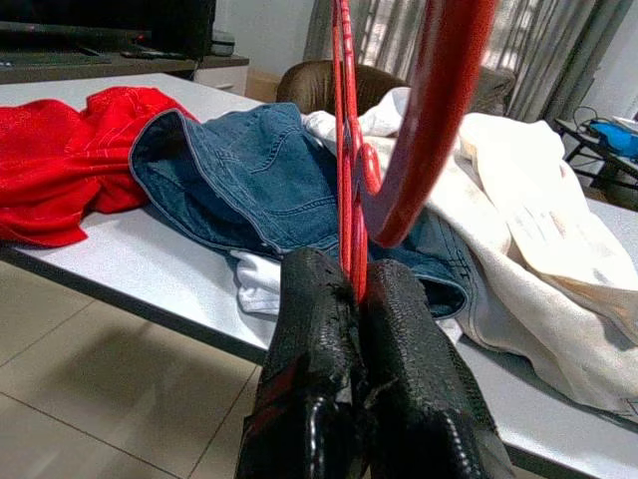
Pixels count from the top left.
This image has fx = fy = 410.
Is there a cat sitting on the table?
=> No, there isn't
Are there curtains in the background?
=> Yes, there are
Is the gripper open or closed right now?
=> Closed
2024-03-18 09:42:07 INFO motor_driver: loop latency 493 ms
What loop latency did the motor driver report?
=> 493 ms
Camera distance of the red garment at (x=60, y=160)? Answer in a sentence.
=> The camera sees the red garment at (x=60, y=160) at a depth of 13.2 in.
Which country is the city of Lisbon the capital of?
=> Portugal
